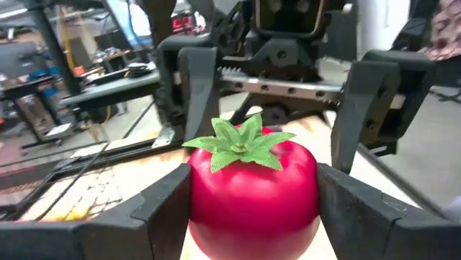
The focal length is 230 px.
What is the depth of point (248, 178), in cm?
8.9
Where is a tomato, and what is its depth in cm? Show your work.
Location: (253, 223)
Edge pixels: (190, 203), (317, 197)
Size in pixels = √((317 - 190)² + (203 - 197)²) = 127 px
True size ≈ 5.1 cm
Depth = focal length × true size / size in pixels = 230 × 5.1 / 127 = 9.2 cm
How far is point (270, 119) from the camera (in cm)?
20.0
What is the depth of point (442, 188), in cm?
131.4
